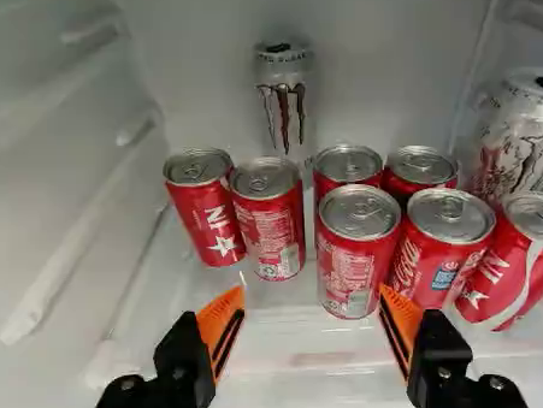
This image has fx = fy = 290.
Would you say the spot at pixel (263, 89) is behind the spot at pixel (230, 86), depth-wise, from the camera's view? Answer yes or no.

no

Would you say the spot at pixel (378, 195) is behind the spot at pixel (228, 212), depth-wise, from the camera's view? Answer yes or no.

no

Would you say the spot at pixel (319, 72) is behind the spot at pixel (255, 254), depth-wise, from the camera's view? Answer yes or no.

yes

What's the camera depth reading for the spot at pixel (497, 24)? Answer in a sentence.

The photo places the spot at pixel (497, 24) at a depth of 0.289 meters.

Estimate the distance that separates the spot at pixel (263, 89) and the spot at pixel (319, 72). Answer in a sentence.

A string stretched from the spot at pixel (263, 89) to the spot at pixel (319, 72) would measure 0.080 meters.

